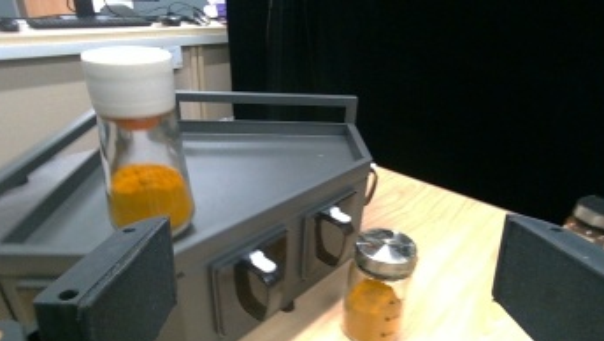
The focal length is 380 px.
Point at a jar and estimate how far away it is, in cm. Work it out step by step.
Position in the image: (385, 261)
Edge pixels: (349, 281), (404, 293)
Size in pixels = √((404 − 349)² + (293 − 281)²) = 56 px
Actual size ≈ 4.3 cm
Depth = focal length × actual size / size in pixels = 380 × 4.3 / 56 = 29.2 cm
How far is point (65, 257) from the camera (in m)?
0.219
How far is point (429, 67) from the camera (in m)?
1.180
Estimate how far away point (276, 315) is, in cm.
35.6
